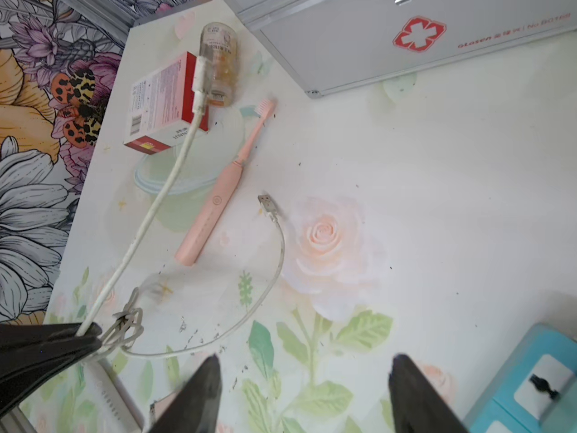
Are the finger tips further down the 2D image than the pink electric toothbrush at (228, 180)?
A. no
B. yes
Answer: B
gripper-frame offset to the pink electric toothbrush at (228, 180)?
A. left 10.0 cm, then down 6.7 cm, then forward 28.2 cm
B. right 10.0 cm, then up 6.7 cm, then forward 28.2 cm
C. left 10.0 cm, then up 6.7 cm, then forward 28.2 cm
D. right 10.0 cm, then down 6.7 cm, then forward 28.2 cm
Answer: A
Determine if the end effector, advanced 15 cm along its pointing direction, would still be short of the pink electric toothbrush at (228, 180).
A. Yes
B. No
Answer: A
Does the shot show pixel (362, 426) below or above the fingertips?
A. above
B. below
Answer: B
